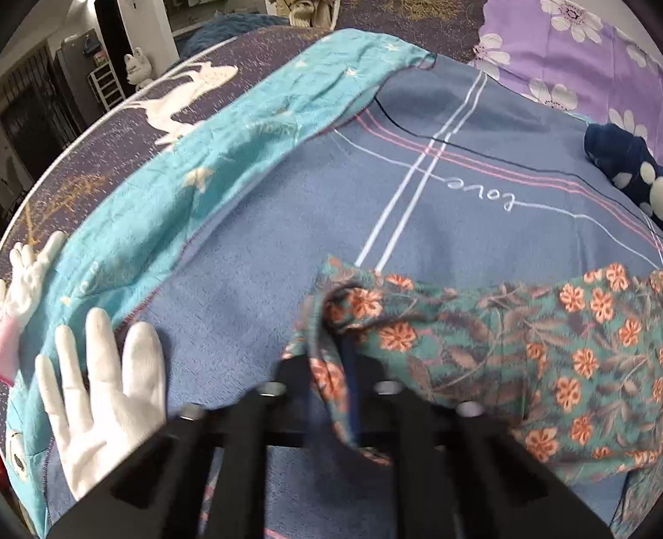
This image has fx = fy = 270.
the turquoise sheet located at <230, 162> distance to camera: 188 mm
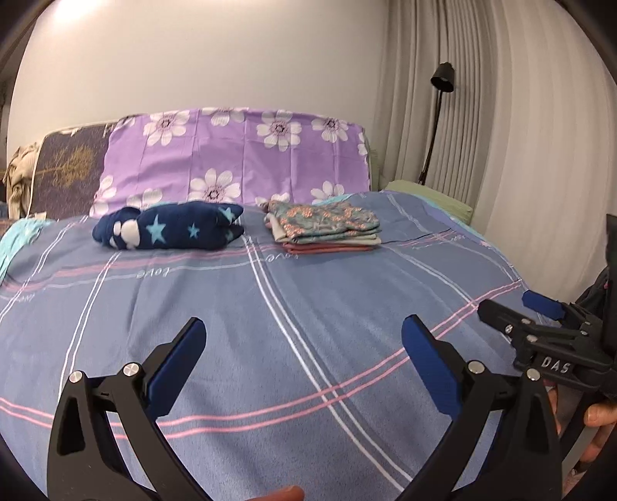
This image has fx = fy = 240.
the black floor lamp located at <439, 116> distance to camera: 1056 mm
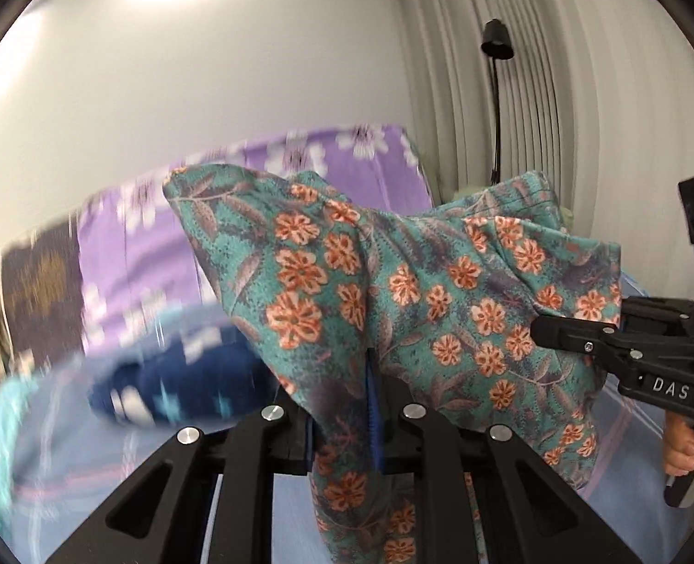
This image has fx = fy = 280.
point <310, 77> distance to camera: 1035 mm
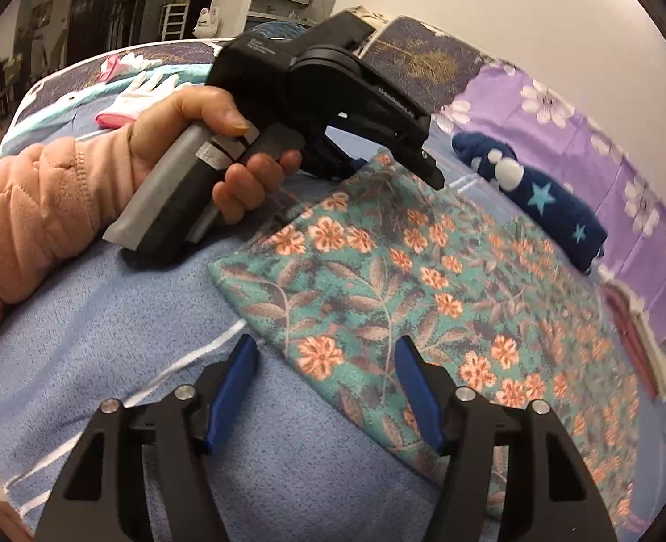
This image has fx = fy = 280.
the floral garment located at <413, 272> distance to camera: 162 mm
